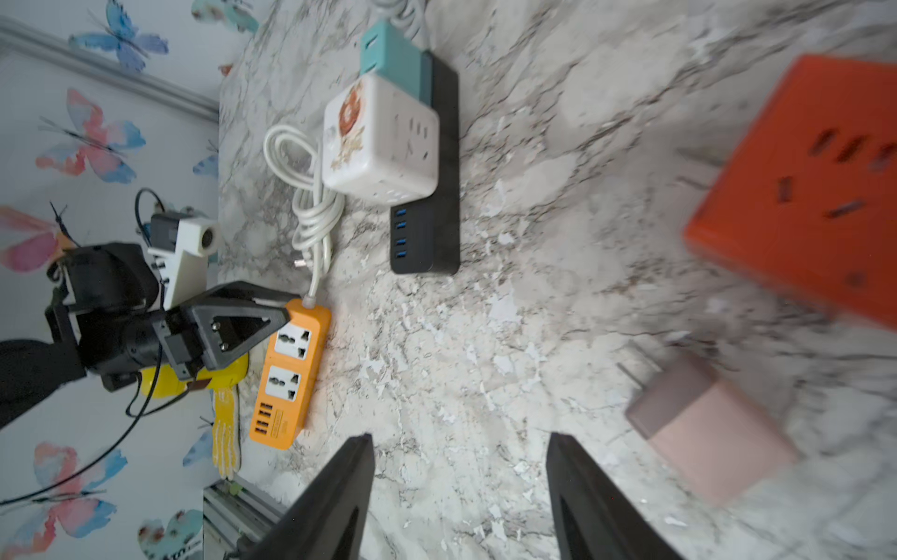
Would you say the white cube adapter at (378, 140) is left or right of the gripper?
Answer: left
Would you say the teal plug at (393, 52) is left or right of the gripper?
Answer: left
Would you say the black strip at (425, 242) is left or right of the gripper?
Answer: left
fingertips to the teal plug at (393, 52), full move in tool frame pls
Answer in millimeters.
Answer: Move 39 millimeters left, 119 millimeters up and 178 millimeters forward.
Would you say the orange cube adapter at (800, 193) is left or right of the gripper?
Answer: right
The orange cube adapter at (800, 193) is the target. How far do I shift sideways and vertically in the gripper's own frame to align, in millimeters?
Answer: Move 106 millimeters right and 67 millimeters up.
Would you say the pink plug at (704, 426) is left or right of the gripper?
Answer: right
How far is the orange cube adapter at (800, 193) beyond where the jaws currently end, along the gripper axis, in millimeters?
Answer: Still 34 millimeters.
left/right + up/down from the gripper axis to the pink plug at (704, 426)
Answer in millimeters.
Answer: The alignment correction needed for the pink plug at (704, 426) in the gripper frame is 106 millimeters right and 24 millimeters down.
